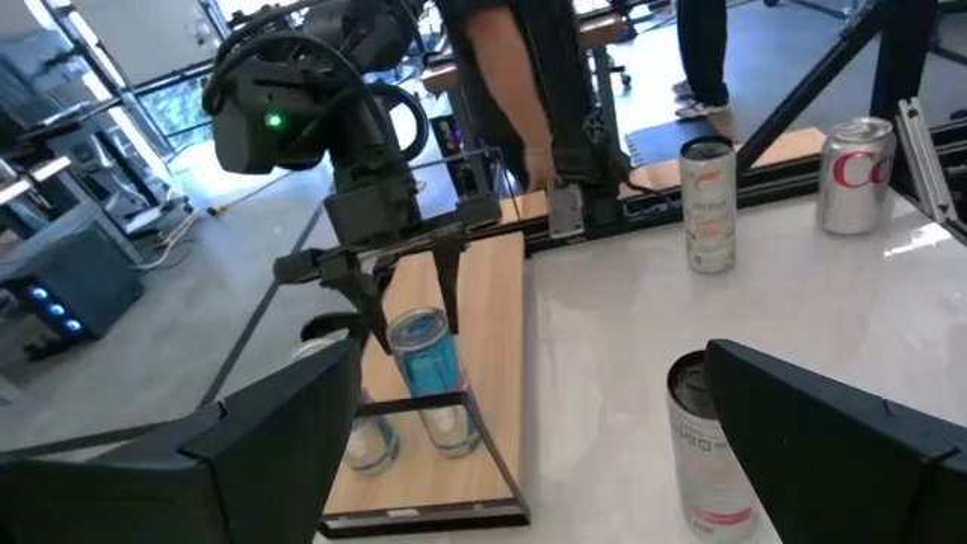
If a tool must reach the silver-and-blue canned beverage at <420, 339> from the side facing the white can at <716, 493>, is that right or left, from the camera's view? right
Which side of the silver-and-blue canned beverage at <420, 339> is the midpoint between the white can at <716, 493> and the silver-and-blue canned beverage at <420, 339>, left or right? right
